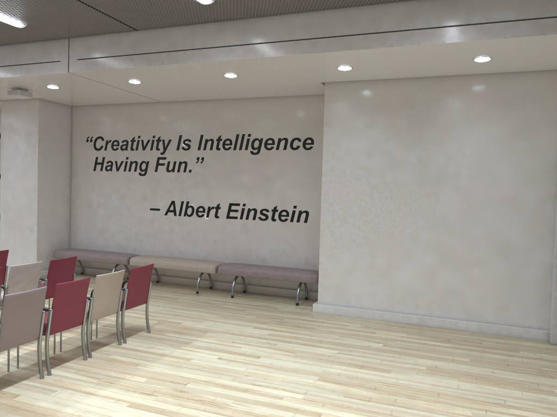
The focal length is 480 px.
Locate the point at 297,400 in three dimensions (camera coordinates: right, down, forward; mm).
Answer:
(165, 1689, 4235)

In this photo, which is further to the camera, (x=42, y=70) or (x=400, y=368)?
(x=42, y=70)

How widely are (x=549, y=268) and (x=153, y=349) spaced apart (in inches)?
200

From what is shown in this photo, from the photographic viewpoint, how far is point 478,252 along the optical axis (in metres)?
6.58

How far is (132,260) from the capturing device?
897cm

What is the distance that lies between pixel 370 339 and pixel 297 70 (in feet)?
12.1

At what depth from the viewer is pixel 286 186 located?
8.47 meters

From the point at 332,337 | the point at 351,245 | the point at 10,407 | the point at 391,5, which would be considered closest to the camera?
the point at 10,407

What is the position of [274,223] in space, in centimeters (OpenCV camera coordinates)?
(-6, 26, 856)

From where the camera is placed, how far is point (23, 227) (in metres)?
9.57

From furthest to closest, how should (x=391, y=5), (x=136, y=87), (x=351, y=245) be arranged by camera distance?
(x=136, y=87), (x=351, y=245), (x=391, y=5)

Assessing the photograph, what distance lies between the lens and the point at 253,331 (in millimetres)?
6295

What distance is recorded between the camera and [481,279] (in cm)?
657

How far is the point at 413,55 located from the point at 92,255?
6882mm

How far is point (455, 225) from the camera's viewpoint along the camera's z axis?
6678mm

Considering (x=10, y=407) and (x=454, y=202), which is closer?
(x=10, y=407)

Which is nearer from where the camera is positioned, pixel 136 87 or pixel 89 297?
pixel 89 297

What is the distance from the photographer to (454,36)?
5197 mm

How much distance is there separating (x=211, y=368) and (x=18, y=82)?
597cm

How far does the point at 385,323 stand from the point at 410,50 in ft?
12.2

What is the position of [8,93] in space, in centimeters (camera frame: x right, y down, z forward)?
(-469, -201, 837)

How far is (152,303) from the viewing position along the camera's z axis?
25.1 ft

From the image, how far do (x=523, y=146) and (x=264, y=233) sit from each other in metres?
4.34
